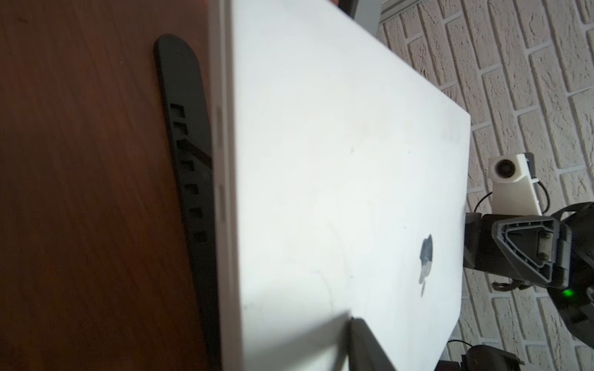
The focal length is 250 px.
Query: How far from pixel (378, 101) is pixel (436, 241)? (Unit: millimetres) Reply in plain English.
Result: Estimated: 132 mm.
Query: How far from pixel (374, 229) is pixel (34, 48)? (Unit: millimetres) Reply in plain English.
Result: Estimated: 162 mm.
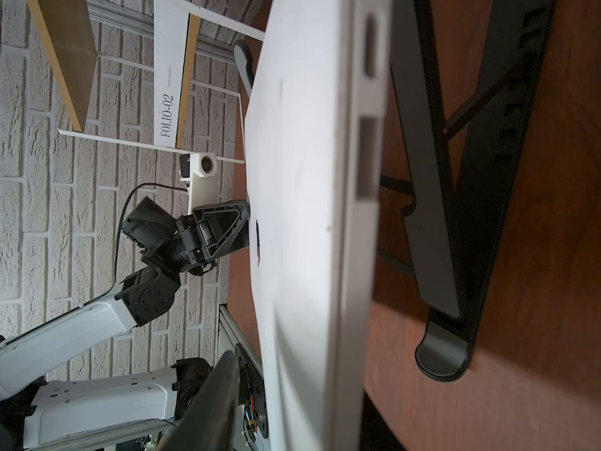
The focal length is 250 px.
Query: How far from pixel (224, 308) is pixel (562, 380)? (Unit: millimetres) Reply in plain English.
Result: Estimated: 722 mm.
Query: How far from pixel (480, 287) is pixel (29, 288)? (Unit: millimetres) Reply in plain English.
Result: Estimated: 851 mm.
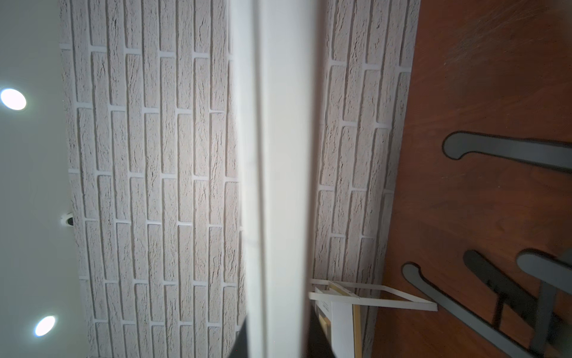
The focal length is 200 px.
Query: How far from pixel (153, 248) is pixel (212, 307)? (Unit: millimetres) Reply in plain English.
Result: Estimated: 257 mm.
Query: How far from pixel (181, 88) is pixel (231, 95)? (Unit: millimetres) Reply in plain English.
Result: Estimated: 139 mm.
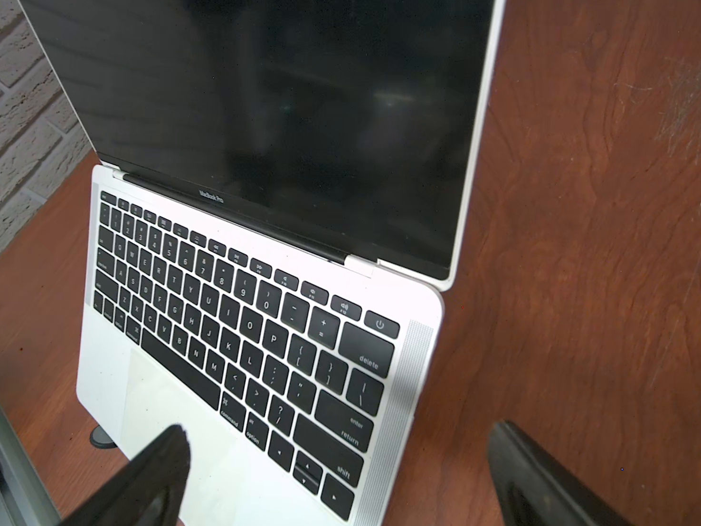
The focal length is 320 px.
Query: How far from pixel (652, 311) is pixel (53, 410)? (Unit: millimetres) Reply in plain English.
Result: Estimated: 531 mm.
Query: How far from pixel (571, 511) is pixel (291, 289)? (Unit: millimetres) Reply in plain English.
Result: Estimated: 142 mm.
